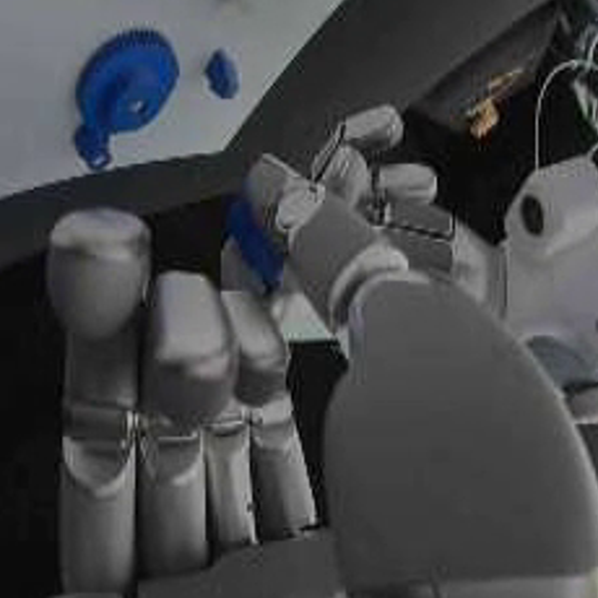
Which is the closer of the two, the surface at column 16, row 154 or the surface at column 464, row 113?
the surface at column 16, row 154
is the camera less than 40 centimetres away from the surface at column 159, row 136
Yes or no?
yes
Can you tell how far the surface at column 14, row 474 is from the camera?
36.1 centimetres
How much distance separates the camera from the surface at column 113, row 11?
13.7 centimetres
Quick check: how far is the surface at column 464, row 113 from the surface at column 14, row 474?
196.3 centimetres
